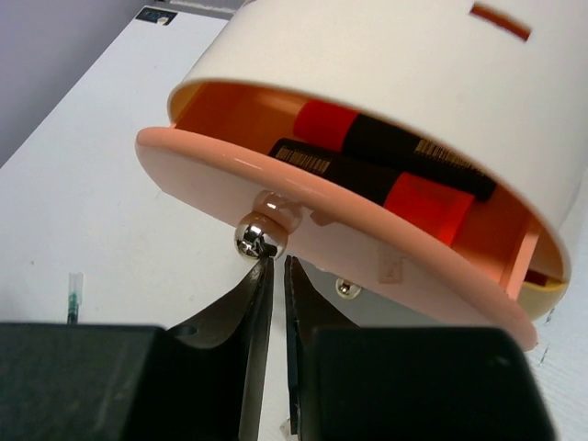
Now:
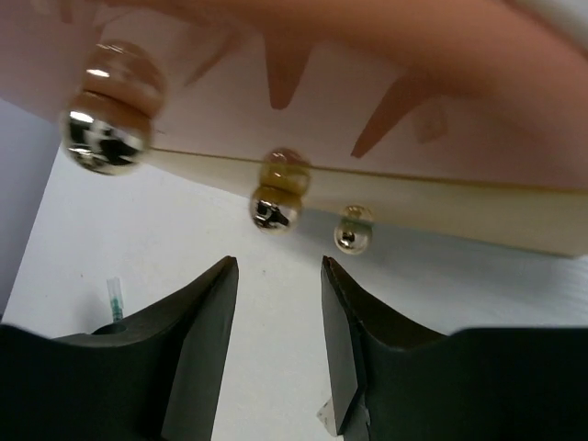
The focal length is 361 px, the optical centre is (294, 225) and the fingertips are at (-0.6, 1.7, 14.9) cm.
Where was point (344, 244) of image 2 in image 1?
[342, 291]
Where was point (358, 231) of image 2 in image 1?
[354, 285]
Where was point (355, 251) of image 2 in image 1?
[348, 296]
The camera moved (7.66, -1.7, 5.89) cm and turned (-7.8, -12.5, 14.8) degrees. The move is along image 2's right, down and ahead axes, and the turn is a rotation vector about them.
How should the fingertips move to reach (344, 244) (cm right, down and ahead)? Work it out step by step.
Same point in image 1: (342, 291)
Lens distortion: small
Without the rotation = (342, 291) rotated by (7.8, 12.5, -14.8) degrees = (434, 218)
Shift in x = 434 - 344 = 90 px
Pixels from centre = 434 - 294 = 140 px
Depth = (focal length · move right - pixels from centre · move ahead) / shift = (361 · 7.66 - 140 · 5.89) / 90 = (2765.26 - 824.6) / 90 = 1940.66 / 90 = 21.6 cm
Right of the camera = (x - centre x) · depth / focal length = (344 - 294) · 21.6 / 361 = 3.0 cm
Down from the camera = (y - centre y) · depth / focal length = (244 - 225) · 21.6 / 361 = 1.1 cm
Offset = (right, down, depth) - fingertips = (3.0, 1.1, 21.6) - (-0.6, 1.7, 14.9) = (3.6, -0.6, 6.7) cm
Between the fingers? no
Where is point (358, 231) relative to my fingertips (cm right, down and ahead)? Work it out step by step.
Same point in image 1: (354, 285)
Lens distortion: small
Without the rotation = (354, 285) rotated by (7.8, 12.5, -14.8) degrees = (446, 209)
Shift in x = 446 - 358 = 88 px
Pixels from centre = 446 - 294 = 152 px
Depth = (focal length · move right - pixels from centre · move ahead) / shift = (361 · 7.66 - 152 · 5.89) / 88 = (2765.26 - 895.28) / 88 = 1869.98 / 88 = 21.2 cm
Right of the camera = (x - centre x) · depth / focal length = (358 - 294) · 21.2 / 361 = 3.8 cm
Down from the camera = (y - centre y) · depth / focal length = (231 - 225) · 21.2 / 361 = 0.4 cm
Offset = (right, down, depth) - fingertips = (3.8, 0.4, 21.2) - (-0.6, 1.7, 14.9) = (4.4, -1.3, 6.3) cm
Between the fingers? no
